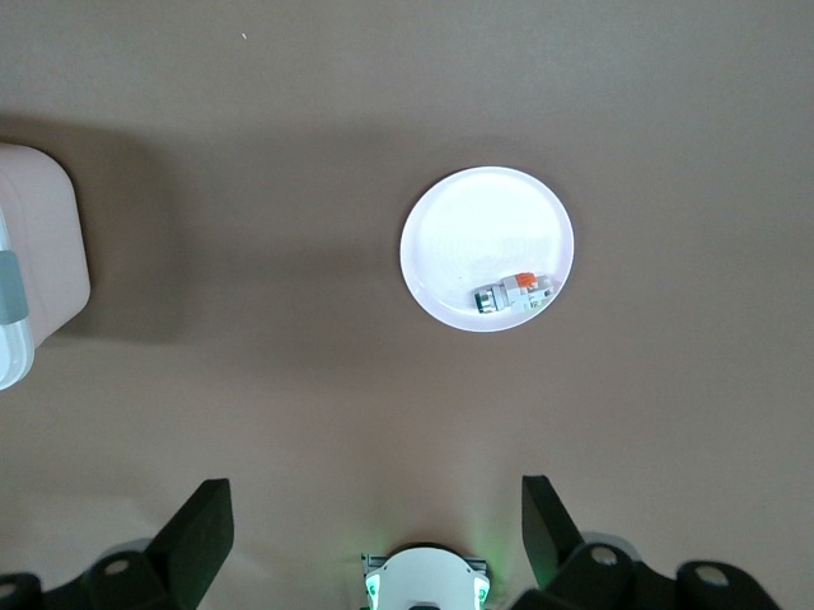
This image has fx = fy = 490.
what's the forward distance to the plate @ [487, 225] from the fingertips along the gripper's axis
around 37.9 centimetres

So is the plate @ [487, 225] left of the fingers, or right of them?
right

